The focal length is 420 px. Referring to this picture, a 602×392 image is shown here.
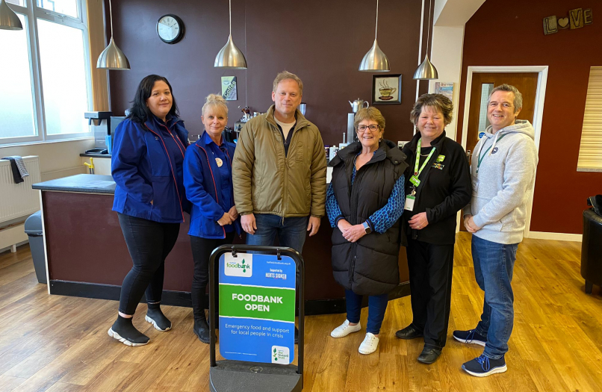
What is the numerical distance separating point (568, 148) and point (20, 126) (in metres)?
6.44

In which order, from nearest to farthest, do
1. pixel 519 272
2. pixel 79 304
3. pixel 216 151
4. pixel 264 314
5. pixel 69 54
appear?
pixel 264 314 → pixel 216 151 → pixel 79 304 → pixel 519 272 → pixel 69 54

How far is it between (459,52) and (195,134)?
12.1ft

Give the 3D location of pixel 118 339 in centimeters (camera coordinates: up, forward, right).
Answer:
(-92, 270, -117)

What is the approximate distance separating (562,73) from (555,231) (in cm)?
190

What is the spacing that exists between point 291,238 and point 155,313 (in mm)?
1136

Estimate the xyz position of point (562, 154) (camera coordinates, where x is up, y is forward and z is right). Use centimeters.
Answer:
(50, 512, 314)

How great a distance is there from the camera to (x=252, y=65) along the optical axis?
588 cm

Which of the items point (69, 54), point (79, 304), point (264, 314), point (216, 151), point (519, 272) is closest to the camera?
point (264, 314)

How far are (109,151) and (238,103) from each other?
1.85 m

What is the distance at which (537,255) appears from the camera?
463 cm

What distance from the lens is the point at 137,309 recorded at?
317cm

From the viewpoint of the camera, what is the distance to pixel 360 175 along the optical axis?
2379 mm

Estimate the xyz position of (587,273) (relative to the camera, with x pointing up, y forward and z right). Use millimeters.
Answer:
(-652, 3573, 2405)

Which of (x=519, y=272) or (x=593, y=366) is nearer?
(x=593, y=366)

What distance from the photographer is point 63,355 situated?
253cm

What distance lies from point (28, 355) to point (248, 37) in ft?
15.2

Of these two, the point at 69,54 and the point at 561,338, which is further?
the point at 69,54

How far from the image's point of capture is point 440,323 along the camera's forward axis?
8.32 feet

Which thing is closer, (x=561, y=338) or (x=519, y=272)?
(x=561, y=338)

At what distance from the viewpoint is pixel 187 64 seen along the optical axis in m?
6.05

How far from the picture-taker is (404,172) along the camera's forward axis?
2.43 metres

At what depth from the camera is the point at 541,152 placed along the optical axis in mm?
5157
